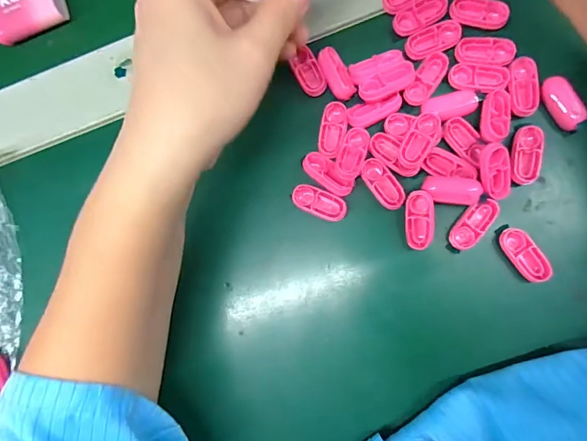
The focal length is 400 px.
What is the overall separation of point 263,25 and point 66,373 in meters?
0.174

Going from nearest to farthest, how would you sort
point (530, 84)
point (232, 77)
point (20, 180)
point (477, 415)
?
point (232, 77)
point (477, 415)
point (530, 84)
point (20, 180)

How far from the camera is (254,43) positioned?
0.575ft

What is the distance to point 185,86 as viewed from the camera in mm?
165

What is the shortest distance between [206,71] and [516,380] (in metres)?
0.219

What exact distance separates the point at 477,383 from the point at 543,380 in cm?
3.3

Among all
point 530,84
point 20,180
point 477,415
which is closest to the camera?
point 477,415

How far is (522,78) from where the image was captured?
228mm

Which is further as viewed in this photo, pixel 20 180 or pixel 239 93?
pixel 20 180

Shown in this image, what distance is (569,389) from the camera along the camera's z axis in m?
0.191

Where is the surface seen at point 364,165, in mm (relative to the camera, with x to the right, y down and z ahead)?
(44, -34, 240)

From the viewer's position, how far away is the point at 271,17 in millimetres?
184

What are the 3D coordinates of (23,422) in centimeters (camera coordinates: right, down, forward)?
(-11.2, 8.4, 17.8)

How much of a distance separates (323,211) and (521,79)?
142 mm

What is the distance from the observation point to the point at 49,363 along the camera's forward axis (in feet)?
0.599

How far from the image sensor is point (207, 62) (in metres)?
0.168

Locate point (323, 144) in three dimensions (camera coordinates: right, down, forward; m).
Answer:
(0.019, -0.047, 0.245)

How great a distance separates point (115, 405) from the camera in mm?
189

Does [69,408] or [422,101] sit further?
[422,101]

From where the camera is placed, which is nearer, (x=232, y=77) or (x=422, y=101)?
(x=232, y=77)

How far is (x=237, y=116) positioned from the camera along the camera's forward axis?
7.03 inches

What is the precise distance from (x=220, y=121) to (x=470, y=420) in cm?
19.4

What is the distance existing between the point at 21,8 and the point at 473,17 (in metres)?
0.300
